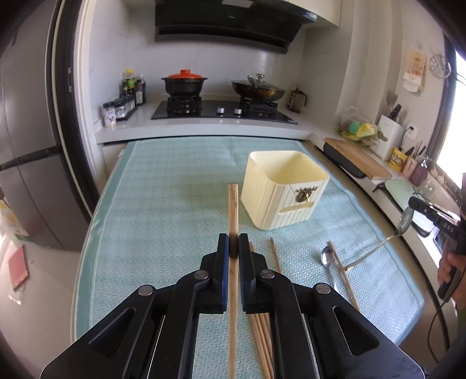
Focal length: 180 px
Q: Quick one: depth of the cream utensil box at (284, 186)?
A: Looking through the camera, the cream utensil box at (284, 186) is about 30.8 centimetres away.
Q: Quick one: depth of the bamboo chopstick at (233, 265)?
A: Looking through the camera, the bamboo chopstick at (233, 265) is about 11.6 centimetres away.
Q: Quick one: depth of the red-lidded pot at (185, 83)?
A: Looking through the camera, the red-lidded pot at (185, 83) is about 75.8 centimetres away.
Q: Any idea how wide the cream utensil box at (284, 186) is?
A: The real width of the cream utensil box at (284, 186) is roughly 17.9 centimetres.
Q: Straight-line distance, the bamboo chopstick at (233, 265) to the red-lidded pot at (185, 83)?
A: Going straight from the bamboo chopstick at (233, 265) to the red-lidded pot at (185, 83) covers 90.5 centimetres.
